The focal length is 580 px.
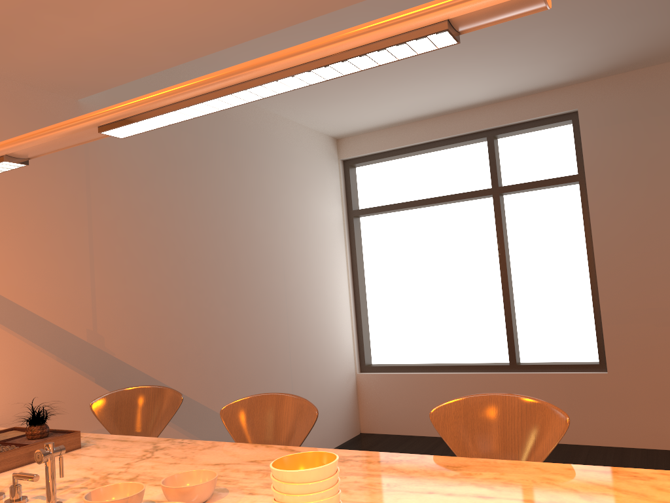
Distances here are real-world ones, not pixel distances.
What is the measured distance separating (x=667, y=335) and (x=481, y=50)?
2.62 m

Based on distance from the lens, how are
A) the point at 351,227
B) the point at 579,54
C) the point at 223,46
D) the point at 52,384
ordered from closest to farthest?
the point at 223,46, the point at 52,384, the point at 579,54, the point at 351,227

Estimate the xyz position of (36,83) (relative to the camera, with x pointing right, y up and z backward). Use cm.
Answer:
(-154, 86, -298)

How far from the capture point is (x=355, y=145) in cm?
594

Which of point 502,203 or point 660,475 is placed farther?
point 502,203

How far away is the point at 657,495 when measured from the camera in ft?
4.02

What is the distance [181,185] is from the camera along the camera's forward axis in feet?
12.8

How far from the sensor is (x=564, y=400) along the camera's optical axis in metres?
4.88

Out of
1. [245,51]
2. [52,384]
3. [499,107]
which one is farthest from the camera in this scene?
[499,107]

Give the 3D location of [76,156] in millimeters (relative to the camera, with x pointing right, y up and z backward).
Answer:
(-1431, 527, -3209)

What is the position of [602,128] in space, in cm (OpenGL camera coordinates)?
(221, 102, -478)

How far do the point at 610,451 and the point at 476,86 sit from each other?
310 centimetres

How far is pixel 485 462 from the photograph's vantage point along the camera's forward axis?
155 centimetres

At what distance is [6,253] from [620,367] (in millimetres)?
4405

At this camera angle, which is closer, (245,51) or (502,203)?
(245,51)

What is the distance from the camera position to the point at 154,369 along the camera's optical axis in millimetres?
3541

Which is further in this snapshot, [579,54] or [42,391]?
[579,54]

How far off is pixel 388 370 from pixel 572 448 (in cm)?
180

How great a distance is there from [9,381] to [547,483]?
2474 millimetres

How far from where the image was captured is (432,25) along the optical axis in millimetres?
1009

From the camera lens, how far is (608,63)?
4.46 meters

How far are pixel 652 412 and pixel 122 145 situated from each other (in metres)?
4.35

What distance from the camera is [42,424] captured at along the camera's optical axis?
2.05 metres
